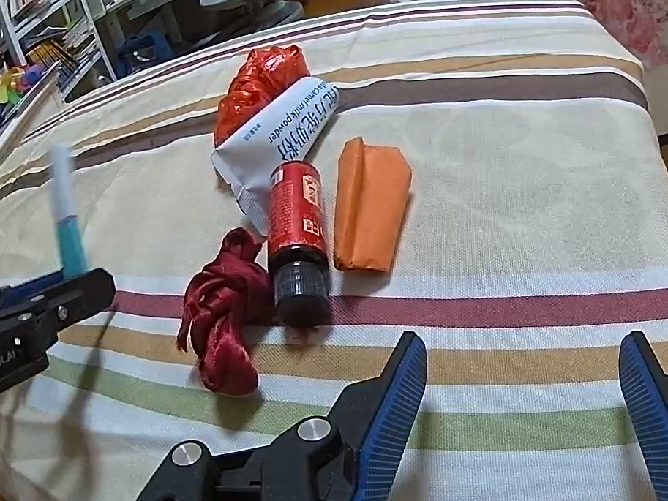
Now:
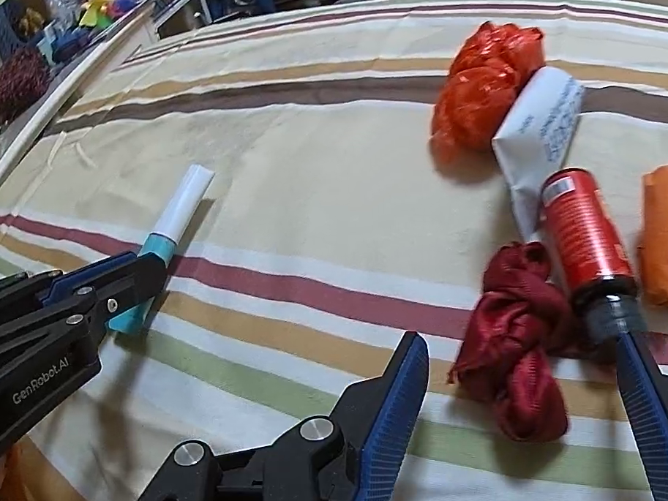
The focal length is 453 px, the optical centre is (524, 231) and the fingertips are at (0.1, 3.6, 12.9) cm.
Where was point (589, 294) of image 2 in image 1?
[276, 266]
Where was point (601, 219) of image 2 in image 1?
[300, 199]
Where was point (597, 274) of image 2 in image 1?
[278, 247]
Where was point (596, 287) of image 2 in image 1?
[278, 259]
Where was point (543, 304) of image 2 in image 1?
[234, 278]
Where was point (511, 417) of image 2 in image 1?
[206, 375]
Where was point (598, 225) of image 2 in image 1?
[294, 205]
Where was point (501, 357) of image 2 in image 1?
[195, 325]
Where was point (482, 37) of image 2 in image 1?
[248, 64]
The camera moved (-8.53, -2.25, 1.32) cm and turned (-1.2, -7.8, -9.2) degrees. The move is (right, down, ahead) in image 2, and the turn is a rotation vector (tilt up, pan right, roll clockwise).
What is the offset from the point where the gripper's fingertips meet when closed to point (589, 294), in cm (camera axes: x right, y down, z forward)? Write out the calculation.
Match in image 1: (276, 266)
Lens distortion: too large to triangulate
Depth by eye ≈ 13.6 cm
Right of the camera = (x - centre x) · depth / focal length = (589 - 524) · 13.6 / 453 = 2.0 cm
Down from the camera = (y - centre y) · depth / focal length = (294 - 231) · 13.6 / 453 = 1.9 cm
From the fingertips = (right, down, depth) - fingertips = (2.0, 1.9, 13.6) - (0.1, 3.6, 12.9) = (1.9, -1.7, 0.7) cm
Between the fingers? maybe
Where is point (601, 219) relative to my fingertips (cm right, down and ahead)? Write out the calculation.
Match in image 1: (300, 199)
Lens distortion: too large to triangulate
Depth by eye ≈ 15.1 cm
Right of the camera = (x - centre x) · depth / focal length = (601 - 524) · 15.1 / 453 = 2.6 cm
Down from the camera = (y - centre y) · depth / focal length = (219 - 231) · 15.1 / 453 = -0.4 cm
From the fingertips = (right, down, depth) - fingertips = (2.6, -0.4, 15.1) - (0.1, 3.6, 12.9) = (2.5, -4.0, 2.2) cm
Between the fingers? no
